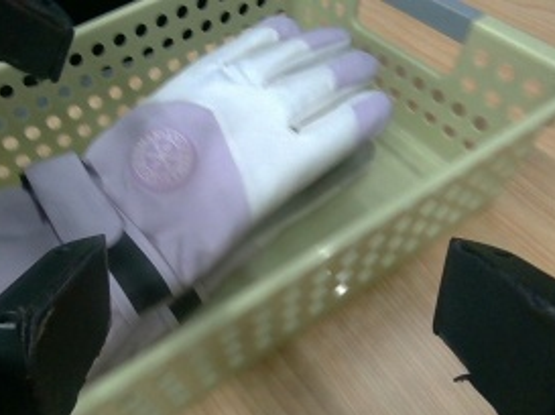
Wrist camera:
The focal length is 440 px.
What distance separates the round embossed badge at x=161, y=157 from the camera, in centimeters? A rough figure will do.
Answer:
20 centimeters
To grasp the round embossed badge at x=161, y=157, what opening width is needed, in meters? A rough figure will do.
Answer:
0.03 meters
